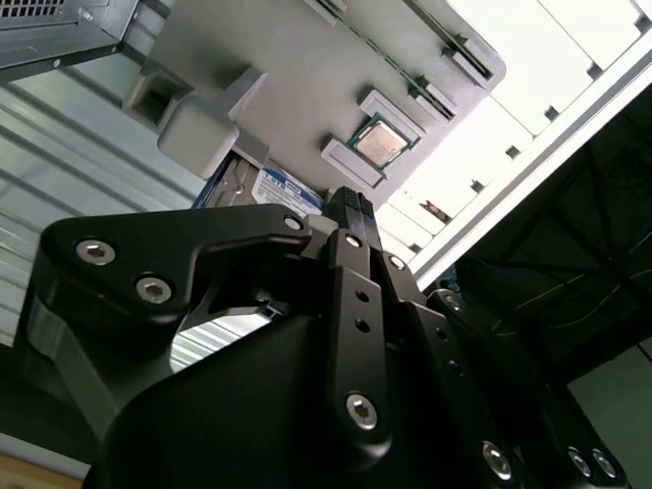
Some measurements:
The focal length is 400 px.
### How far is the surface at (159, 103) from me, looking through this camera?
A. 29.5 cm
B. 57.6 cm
A.

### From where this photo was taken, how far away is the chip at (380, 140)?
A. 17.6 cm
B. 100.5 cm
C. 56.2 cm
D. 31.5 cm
D.

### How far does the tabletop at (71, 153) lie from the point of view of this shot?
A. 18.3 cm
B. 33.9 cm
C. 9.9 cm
B.

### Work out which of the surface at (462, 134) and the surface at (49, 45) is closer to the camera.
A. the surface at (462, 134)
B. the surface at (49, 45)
B.

